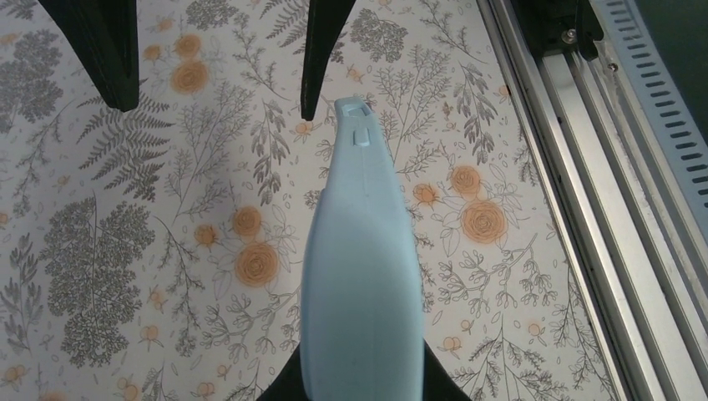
Question: What's the depth to the aluminium rail at (575, 192)?
Answer: Approx. 12.6 in.

Question: What's the depth to point (43, 149)?
Answer: Approx. 14.4 in.

Question: What's the depth to the case at (361, 276)?
Answer: Approx. 2.5 in.

